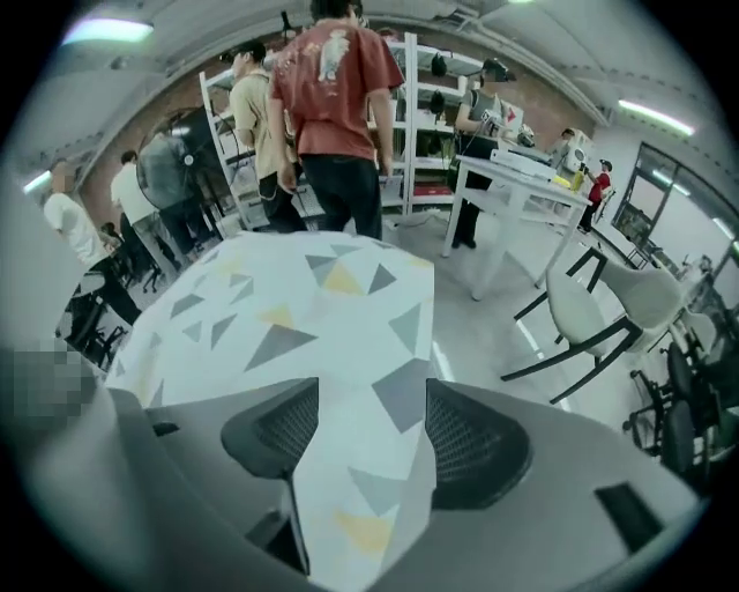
Determine whether the spot at [507, 308] or the spot at [434, 263] is closer to the camera. -> spot at [507, 308]
Need to know the nearer one: the spot at [360, 161] or the spot at [408, 220]. -> spot at [360, 161]
If I'm looking through this camera, how far away is the spot at [513, 271], in meters? Leave out the unit. -> 1.28
Please determine how far apart the spot at [434, 263] and the spot at [360, 161] are. Use meters. Leave out the unit. -> 1.02
how far away is the spot at [513, 271] from the spot at [467, 310]
Use meters. Leave out the unit. -> 0.73
Need depth of the spot at [467, 310] from the camera. Use meters. Leave out the unit. -> 1.05
